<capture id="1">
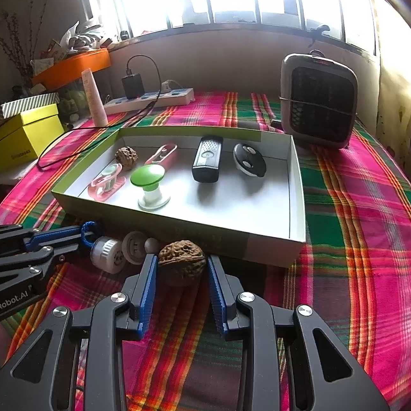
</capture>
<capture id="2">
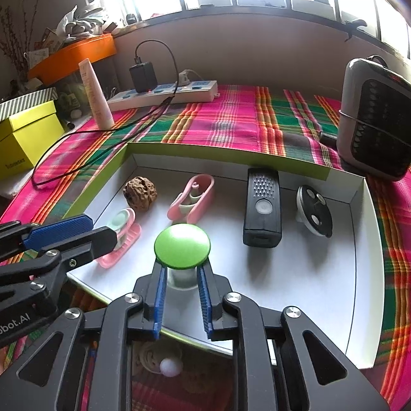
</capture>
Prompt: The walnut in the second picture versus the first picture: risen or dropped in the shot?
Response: Risen.

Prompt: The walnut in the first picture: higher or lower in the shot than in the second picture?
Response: Lower.

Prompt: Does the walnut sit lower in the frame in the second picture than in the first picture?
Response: No.

